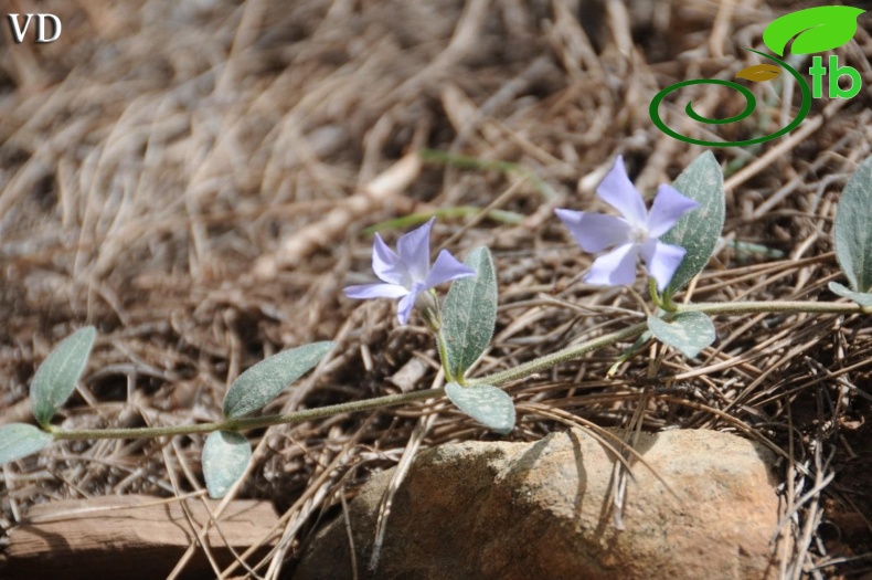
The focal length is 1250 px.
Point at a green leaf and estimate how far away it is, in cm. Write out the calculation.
Pixel: (698, 220)
Edge pixels: (669, 297), (710, 151)
Apparent size = sqrt((710 - 669)^2 + (297 - 151)^2) = 152 px
True size ≈ 3.6 cm
Depth = focal length * true size / apparent size = 1250 * 3.6 / 152 = 29.6 cm
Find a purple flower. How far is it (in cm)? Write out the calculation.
Pixel: (629, 231)
Edge pixels: (570, 231), (699, 204)
Apparent size = sqrt((699 - 570)^2 + (231 - 204)^2) = 132 px
True size ≈ 2.9 cm
Depth = focal length * true size / apparent size = 1250 * 2.9 / 132 = 27.5 cm
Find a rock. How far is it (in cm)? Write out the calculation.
Pixel: (565, 513)
Edge pixels: (314, 539), (777, 499)
Apparent size = sqrt((777 - 314)^2 + (539 - 499)^2) = 465 px
True size ≈ 10.6 cm
Depth = focal length * true size / apparent size = 1250 * 10.6 / 465 = 28.5 cm
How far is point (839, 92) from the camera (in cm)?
38.2
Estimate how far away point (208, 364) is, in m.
0.384
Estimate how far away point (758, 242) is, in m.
0.362
